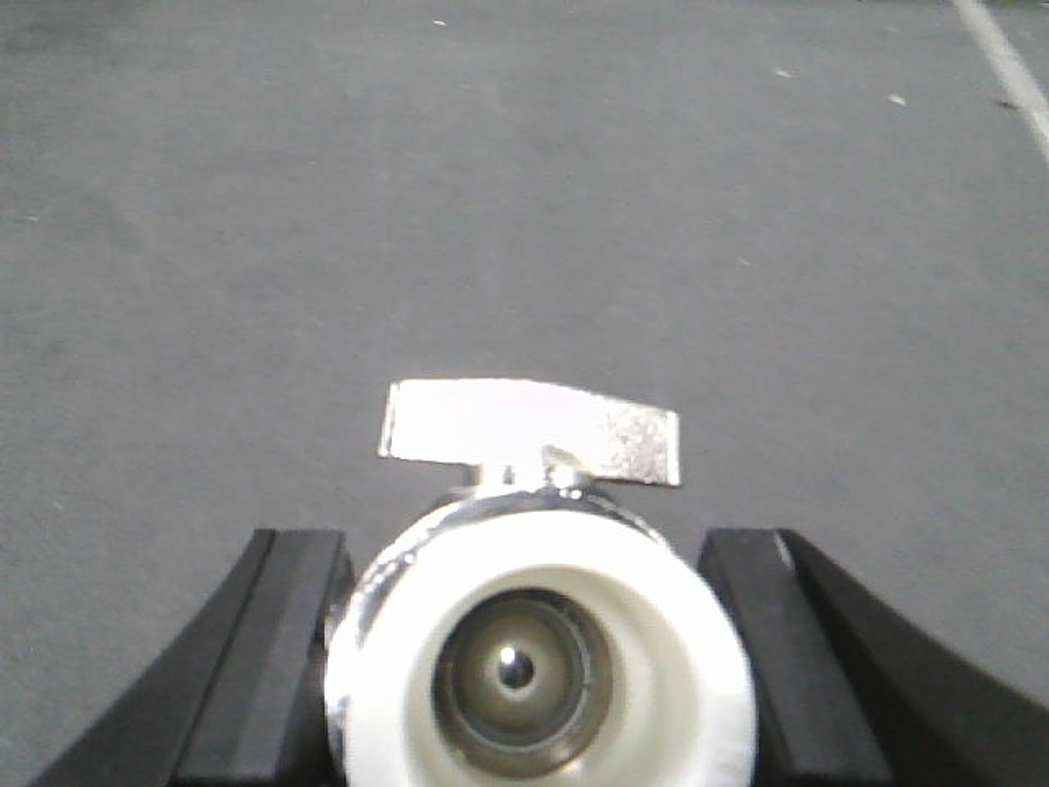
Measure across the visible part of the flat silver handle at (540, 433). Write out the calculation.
True size ≈ 5.8 cm
Endpoints: (382, 433), (677, 433)
Apparent size = 677 - 382 = 295 px
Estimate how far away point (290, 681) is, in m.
0.086
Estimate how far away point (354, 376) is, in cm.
48.7
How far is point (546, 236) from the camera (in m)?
0.573
